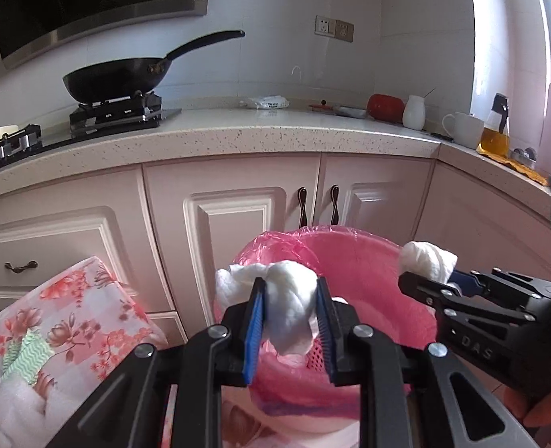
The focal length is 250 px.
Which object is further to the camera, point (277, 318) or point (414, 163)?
point (414, 163)

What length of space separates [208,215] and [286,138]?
0.575 ft

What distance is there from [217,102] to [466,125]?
0.795 meters

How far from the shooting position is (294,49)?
761mm

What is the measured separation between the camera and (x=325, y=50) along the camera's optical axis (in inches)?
30.89

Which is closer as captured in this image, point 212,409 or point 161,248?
point 212,409

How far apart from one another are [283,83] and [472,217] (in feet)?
2.531

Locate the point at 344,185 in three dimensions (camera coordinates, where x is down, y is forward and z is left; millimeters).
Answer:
(-71, 444, -127)

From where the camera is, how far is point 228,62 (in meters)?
0.732

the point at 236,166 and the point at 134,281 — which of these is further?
the point at 134,281

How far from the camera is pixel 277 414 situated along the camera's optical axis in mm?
176

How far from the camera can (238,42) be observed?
27.54 inches

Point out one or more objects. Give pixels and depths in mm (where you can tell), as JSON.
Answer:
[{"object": "green-patterned wrapper", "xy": [27, 357]}, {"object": "pink-lined trash bin", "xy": [367, 257], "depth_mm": 328}, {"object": "black wok", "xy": [123, 77], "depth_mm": 389}, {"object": "floral-cloth table", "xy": [79, 314]}, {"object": "crumpled white tissue", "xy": [287, 302], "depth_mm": 108}]

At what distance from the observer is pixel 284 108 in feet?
2.484

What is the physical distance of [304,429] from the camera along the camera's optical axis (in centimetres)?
16.7

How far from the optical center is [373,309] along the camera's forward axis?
13.71 inches

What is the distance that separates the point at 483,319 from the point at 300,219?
1.211 feet

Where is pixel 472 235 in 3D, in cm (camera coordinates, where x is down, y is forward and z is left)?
(2.4, 39.1, -40.5)
